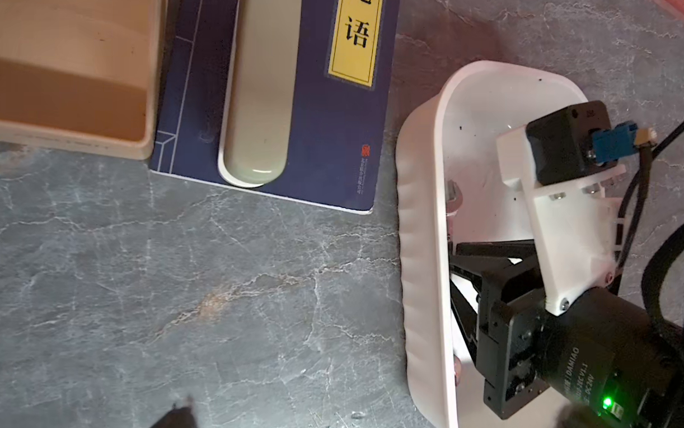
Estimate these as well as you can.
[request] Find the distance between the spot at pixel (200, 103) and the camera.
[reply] Around 8.5 in.
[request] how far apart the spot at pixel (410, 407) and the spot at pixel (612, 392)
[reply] Approximately 5.8 in.
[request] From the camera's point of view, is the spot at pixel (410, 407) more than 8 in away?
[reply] Yes.
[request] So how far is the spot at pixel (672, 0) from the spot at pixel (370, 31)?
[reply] Estimated: 20.9 in.
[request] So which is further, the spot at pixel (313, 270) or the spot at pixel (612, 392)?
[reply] the spot at pixel (313, 270)
